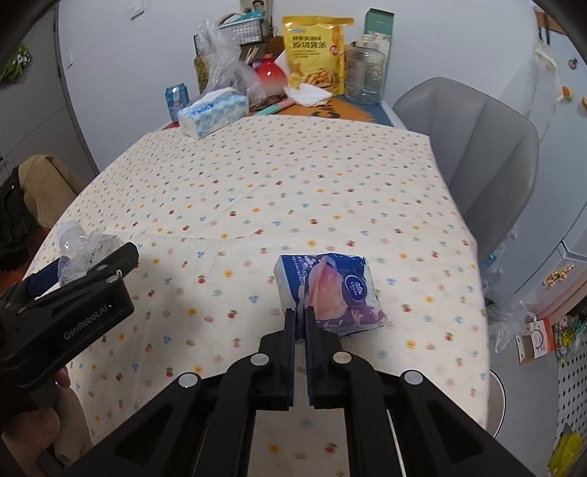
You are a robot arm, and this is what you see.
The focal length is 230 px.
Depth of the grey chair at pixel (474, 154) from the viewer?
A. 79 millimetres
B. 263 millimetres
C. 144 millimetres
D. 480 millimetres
D
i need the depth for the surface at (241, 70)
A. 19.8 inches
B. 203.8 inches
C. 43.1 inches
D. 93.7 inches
A
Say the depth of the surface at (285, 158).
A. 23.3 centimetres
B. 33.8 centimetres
B
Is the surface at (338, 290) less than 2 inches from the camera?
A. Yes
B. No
B
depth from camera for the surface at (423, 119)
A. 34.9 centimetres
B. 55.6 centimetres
B
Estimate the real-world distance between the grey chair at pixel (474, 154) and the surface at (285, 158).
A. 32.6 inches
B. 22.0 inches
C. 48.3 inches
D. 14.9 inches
B
